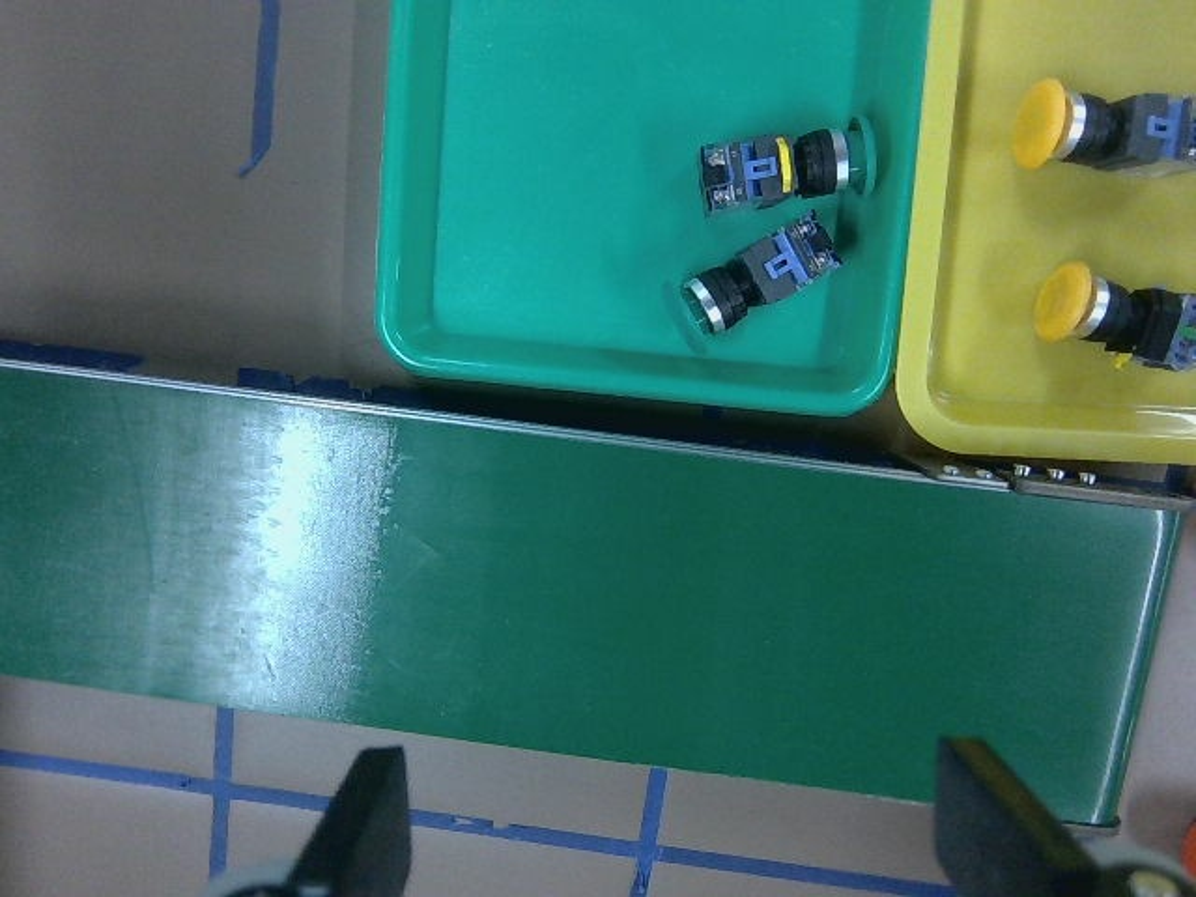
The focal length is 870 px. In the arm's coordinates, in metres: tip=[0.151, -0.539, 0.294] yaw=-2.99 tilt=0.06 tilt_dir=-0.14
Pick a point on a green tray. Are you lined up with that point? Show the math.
Green tray: at (546, 228)
Where the gripper would land: (658, 528)
Offset right in the picture ≈ -0.052 m
Offset up in the picture ≈ 0.142 m
Picture right, in the arm's axes = (cos(yaw), sin(yaw)) = (cos(-2.99), sin(-2.99)) = (-0.989, -0.151)
Picture up, in the arm's axes = (-sin(yaw), cos(yaw)) = (0.151, -0.989)
Move = offset right · picture right + offset up · picture up = -0.052 · (-0.989, -0.151) + 0.142 · (0.151, -0.989) = (0.073, -0.133) m
Goal = tip + move = (0.151, -0.539) + (0.073, -0.133) = (0.224, -0.672) m
Length of the move = √(0.073² + (-0.133)²) = 0.152 m
Lined up (within 0.02 m)? 0.152 ≥ 0.02, so no
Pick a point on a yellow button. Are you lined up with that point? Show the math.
Yellow button: at (1039, 126)
Where the gripper would land: (658, 528)
Offset right in the picture ≈ 0.177 m
Offset up in the picture ≈ 0.176 m
Picture right, in the arm's axes = (cos(yaw), sin(yaw)) = (cos(-2.99), sin(-2.99)) = (-0.989, -0.151)
Picture up, in the arm's axes = (-sin(yaw), cos(yaw)) = (0.151, -0.989)
Move = offset right · picture right + offset up · picture up = 0.177 · (-0.989, -0.151) + 0.176 · (0.151, -0.989) = (-0.148, -0.201) m
Goal = tip + move = (0.151, -0.539) + (-0.148, -0.201) = (0.003, -0.740) m
Length of the move = √((-0.148)² + (-0.201)²) = 0.250 m
Lined up (within 0.02 m)? 0.250 ≥ 0.02, so no
